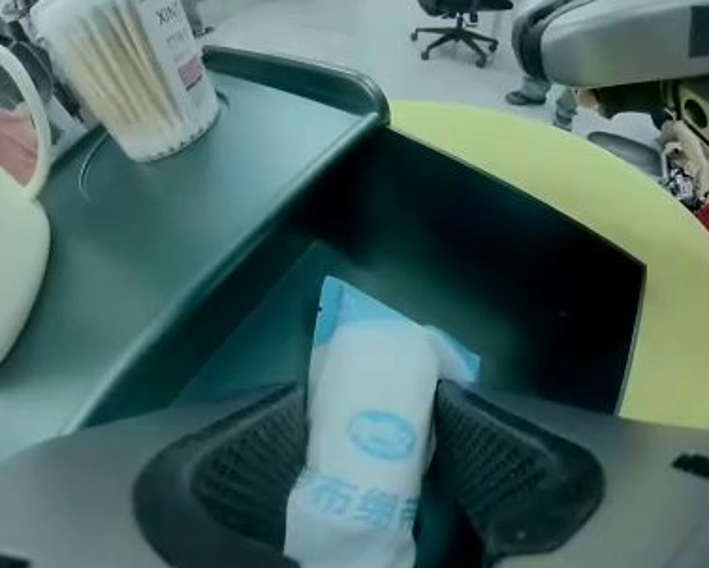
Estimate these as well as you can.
distance camera point (x=224, y=6)
Answer:
Looks like 2.44 m.
Using depth, how far is point (x=181, y=158) from point (x=288, y=36)?
Answer:
2.99 m
How far away from the viewer does point (x=181, y=158) sit?
Answer:
About 0.10 m from the camera.
How far do you reckon point (x=224, y=6) is from point (x=301, y=93)?
Answer:
About 4.37 m.
How far from the camera would you say point (x=288, y=36) is?
Answer:
Its depth is about 2.04 m.
Need depth of point (x=151, y=42) from the camera.
Answer:
It's about 0.07 m away.
